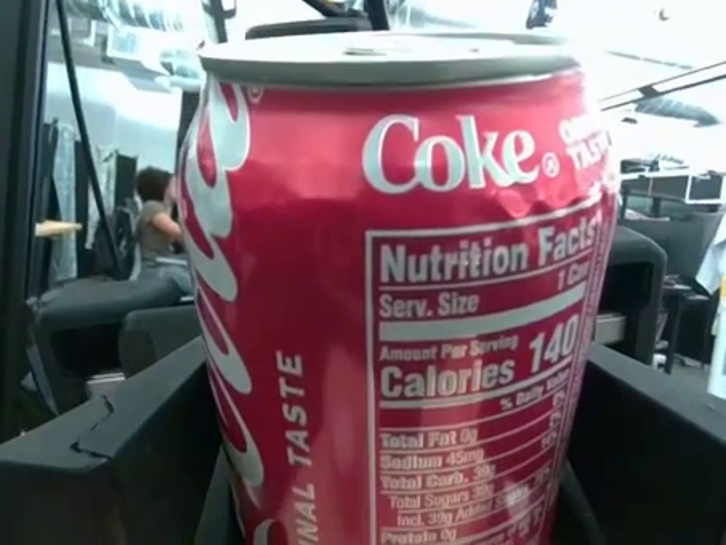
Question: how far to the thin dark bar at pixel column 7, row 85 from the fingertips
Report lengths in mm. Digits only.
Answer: 357

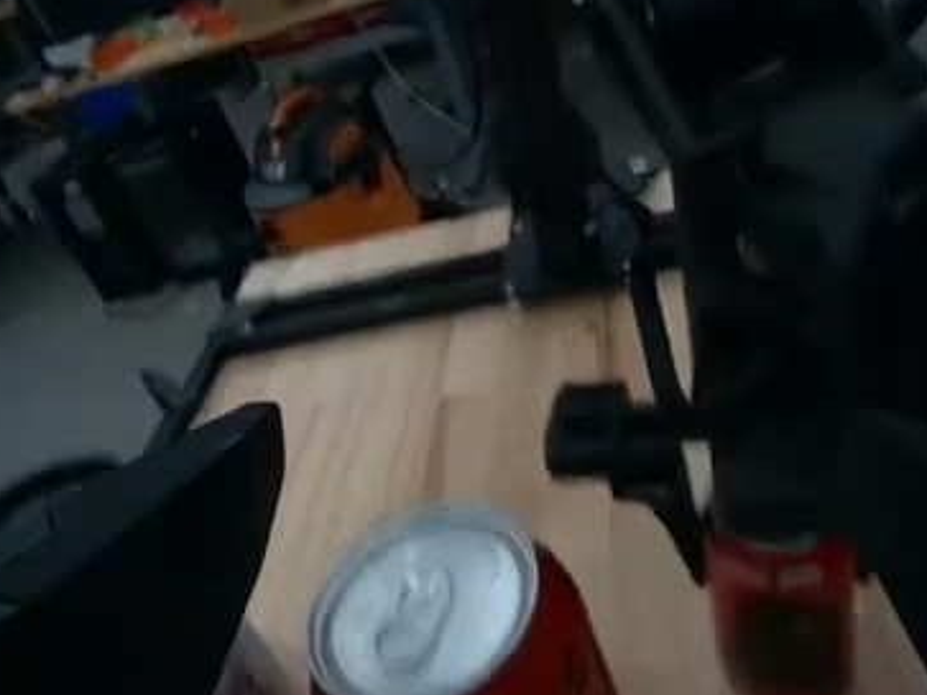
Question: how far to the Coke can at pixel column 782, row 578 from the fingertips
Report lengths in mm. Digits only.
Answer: 266

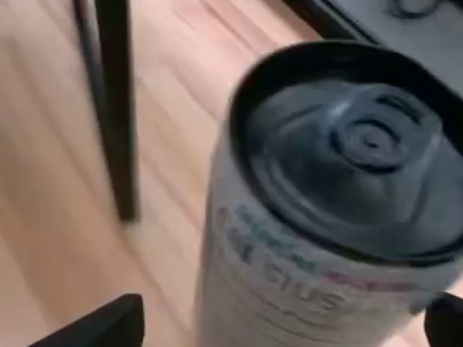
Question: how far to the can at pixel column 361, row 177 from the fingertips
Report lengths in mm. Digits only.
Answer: 37

